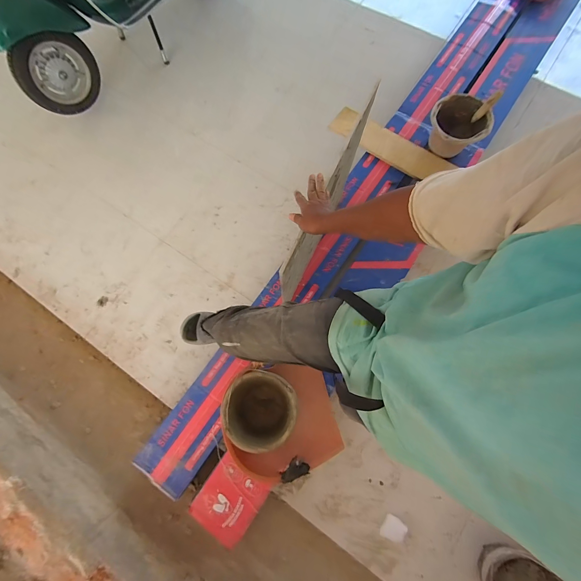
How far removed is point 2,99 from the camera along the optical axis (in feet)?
5.750

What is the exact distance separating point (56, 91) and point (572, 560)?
7.653 feet

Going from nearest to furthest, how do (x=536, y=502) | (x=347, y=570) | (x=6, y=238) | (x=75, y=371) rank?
(x=536, y=502) < (x=347, y=570) < (x=75, y=371) < (x=6, y=238)

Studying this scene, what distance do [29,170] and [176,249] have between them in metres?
1.070

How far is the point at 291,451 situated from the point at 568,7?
8.485ft

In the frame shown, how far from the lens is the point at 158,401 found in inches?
50.83

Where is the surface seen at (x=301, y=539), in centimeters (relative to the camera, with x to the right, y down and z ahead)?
(4.7, 104.0, 116.5)

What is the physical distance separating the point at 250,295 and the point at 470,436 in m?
1.167

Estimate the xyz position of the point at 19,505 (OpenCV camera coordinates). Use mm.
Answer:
(-915, 725, 943)

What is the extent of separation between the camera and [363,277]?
4.012 feet

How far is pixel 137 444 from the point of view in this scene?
1.237m

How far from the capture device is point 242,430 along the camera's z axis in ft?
3.305

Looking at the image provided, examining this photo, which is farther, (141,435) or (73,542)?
(141,435)

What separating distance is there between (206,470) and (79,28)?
2264 mm

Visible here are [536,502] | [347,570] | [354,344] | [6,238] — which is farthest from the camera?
[6,238]

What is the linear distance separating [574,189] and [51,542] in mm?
1522

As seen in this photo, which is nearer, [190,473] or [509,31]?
[190,473]

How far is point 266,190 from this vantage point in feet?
4.904

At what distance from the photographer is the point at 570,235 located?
0.169 m

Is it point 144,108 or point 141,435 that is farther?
point 144,108

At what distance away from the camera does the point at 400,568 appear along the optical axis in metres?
1.096

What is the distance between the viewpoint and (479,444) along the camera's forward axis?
0.815ft

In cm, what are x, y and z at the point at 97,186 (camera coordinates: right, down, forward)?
(-113.6, -61.3, 164.3)
